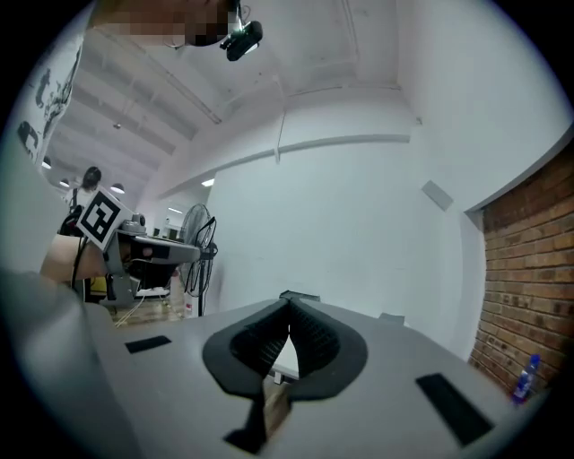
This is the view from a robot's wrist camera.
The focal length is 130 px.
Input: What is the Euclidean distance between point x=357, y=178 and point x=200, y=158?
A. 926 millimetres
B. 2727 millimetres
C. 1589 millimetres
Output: B
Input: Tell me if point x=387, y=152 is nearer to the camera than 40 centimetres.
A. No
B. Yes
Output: A
